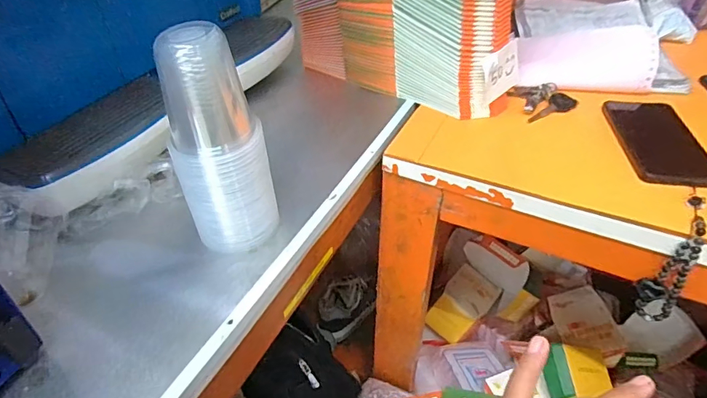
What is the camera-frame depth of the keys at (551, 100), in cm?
60.5
